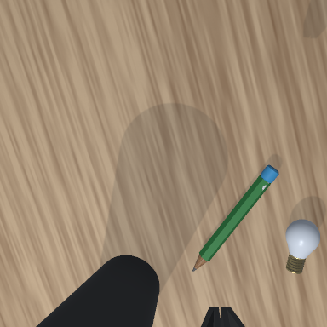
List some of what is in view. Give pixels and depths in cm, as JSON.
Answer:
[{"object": "bulb", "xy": [301, 243], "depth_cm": 22.7}, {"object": "cup", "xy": [95, 323], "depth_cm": 18.4}, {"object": "pencil", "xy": [237, 215], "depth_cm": 24.5}]

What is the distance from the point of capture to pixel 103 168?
26.8 centimetres

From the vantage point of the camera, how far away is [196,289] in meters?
0.272

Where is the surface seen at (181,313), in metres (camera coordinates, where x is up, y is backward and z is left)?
(-0.119, -0.278, -0.015)

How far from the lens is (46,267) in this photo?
0.962ft

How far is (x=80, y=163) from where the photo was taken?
0.890 ft

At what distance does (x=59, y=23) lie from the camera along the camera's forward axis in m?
0.255

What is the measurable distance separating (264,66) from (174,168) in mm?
94

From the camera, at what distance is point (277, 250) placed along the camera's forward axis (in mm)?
254

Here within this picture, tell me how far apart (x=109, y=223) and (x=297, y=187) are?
5.62 inches

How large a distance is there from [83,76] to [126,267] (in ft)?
0.457

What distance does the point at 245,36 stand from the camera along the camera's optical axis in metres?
0.232

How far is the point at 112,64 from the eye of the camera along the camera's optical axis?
0.830 ft

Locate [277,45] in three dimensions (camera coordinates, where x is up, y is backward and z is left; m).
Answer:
(0.078, -0.229, -0.075)
